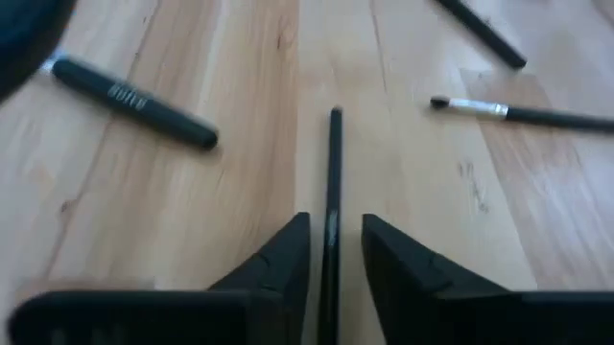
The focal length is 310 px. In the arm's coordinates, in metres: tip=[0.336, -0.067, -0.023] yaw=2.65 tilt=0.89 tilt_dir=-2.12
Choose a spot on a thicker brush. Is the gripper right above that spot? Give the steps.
Thicker brush: at (133, 101)
Where the gripper would land: (337, 229)
Offset right in the image ≈ -0.075 m
Offset up in the image ≈ 0.041 m
Image right, in the arm's axes = (cos(yaw), sin(yaw)) = (cos(2.65), sin(2.65)) = (-0.882, 0.472)
Image up, in the arm's axes = (-sin(yaw), cos(yaw)) = (-0.472, -0.882)
Move = offset right * image right + offset up * image up = -0.075 * (-0.882, 0.472) + 0.041 * (-0.472, -0.882) = (0.047, -0.072) m
New position = tip + move = (0.336, -0.067) + (0.047, -0.072) = (0.383, -0.139) m
Distance to move = sqrt(0.047^2 + (-0.072)^2) = 0.086 m
Lined up (within 0.02 m)? 0.086 >= 0.02, so no
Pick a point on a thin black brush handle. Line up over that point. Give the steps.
Thin black brush handle: at (334, 164)
Where the gripper would land: (337, 229)
Offset right in the image ≈ -0.002 m
Offset up in the image ≈ 0.021 m
Image right, in the arm's axes = (cos(yaw), sin(yaw)) = (cos(2.65), sin(2.65)) = (-0.882, 0.472)
Image up, in the arm's axes = (-sin(yaw), cos(yaw)) = (-0.472, -0.882)
Move = offset right * image right + offset up * image up = -0.002 * (-0.882, 0.472) + 0.021 * (-0.472, -0.882) = (-0.008, -0.019) m
New position = tip + move = (0.336, -0.067) + (-0.008, -0.019) = (0.328, -0.086) m
Distance to move = sqrt((-0.008)^2 + (-0.019)^2) = 0.021 m
Lined up already (within 0.02 m)? 0.021 >= 0.02, so no
